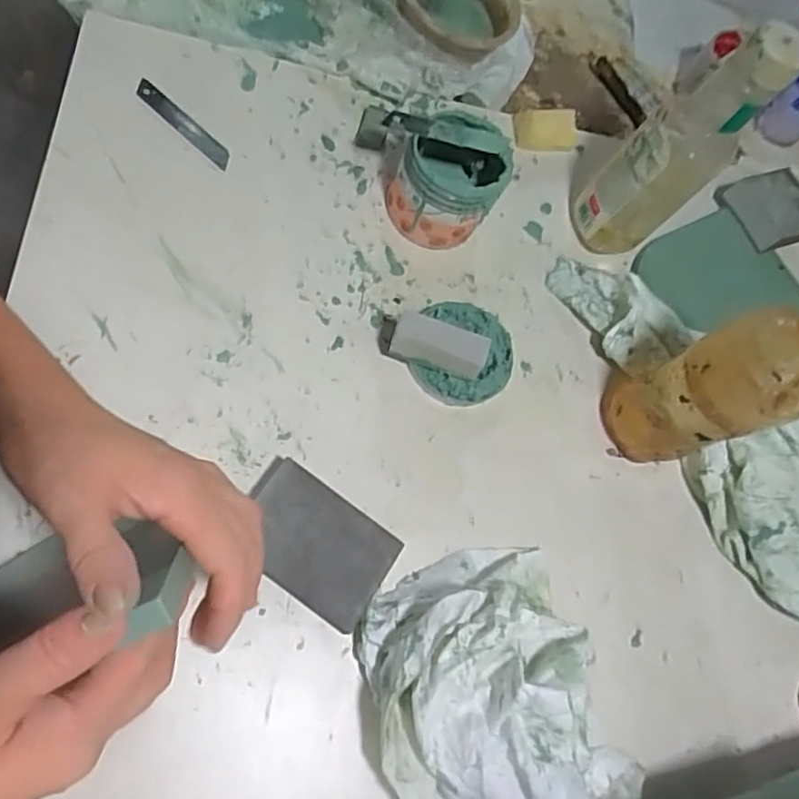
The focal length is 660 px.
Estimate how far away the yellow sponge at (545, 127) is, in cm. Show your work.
Opposite edges: (513, 130), (577, 130)
True size ~ 5.8 cm
Apparent size = 577 - 513 = 64 px
Distance = focal length * true size / apparent size = 660 * 5.8 / 64 = 59.8 cm
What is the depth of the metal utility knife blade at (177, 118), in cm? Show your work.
Opposite edges: (138, 84), (228, 163)
True size ~ 9.6 cm
Apparent size = sqrt((228 - 138)**2 + (163 - 84)**2) = 120 px
Distance = focal length * true size / apparent size = 660 * 9.6 / 120 = 52.8 cm
